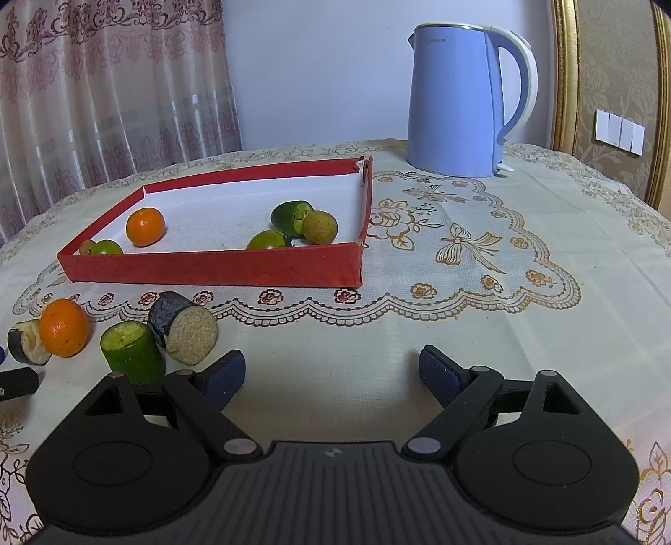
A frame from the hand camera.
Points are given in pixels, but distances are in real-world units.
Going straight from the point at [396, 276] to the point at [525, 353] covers 10.3 cm.
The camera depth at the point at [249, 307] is 20.2 cm.
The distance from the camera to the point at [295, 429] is 12.9 cm.
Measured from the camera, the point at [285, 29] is 87.4 cm away.
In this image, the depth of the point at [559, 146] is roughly 62.8 cm.
